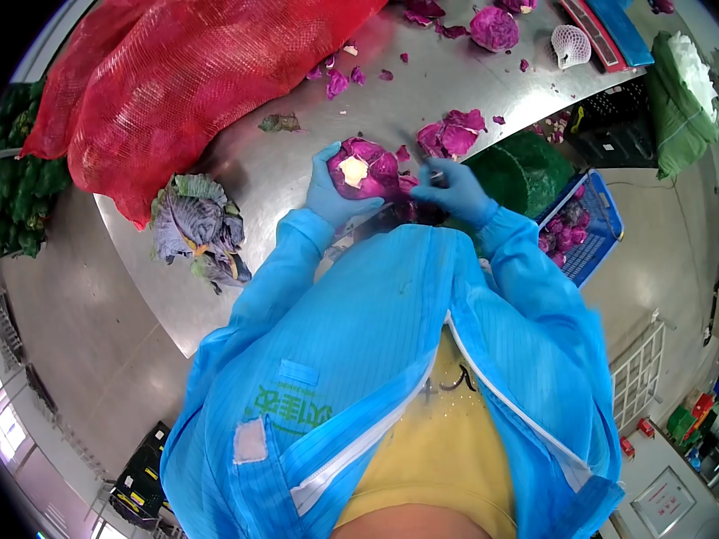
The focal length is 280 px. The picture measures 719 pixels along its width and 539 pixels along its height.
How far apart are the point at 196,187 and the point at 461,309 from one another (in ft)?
1.562

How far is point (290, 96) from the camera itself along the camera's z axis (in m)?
0.505

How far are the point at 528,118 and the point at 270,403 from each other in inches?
28.07

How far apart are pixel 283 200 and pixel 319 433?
0.514 meters

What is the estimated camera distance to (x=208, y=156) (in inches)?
22.53

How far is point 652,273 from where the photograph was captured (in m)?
1.370

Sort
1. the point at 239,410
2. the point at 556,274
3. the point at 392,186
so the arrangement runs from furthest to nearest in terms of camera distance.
the point at 392,186 → the point at 556,274 → the point at 239,410

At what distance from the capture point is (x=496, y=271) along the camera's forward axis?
1.291 feet

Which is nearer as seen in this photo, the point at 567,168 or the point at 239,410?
the point at 239,410

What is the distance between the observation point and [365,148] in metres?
0.418

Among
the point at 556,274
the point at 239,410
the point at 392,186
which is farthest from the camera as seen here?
the point at 392,186

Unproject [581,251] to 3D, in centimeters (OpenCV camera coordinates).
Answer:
(135.6, -13.3, 130.3)

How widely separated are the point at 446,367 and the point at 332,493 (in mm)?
121

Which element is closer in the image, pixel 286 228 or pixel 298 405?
pixel 298 405

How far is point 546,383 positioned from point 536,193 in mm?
1132

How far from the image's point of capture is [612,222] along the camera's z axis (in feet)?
3.478

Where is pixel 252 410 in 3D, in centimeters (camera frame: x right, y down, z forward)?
(-7.5, 9.5, 16.3)

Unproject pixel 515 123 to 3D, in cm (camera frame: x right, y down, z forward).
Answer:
(34.7, -34.4, 49.8)

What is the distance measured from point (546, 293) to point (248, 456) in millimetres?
404

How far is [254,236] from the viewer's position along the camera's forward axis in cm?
60.3

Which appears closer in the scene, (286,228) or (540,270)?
(540,270)

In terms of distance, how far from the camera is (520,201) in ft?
2.272

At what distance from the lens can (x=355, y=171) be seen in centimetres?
41.2
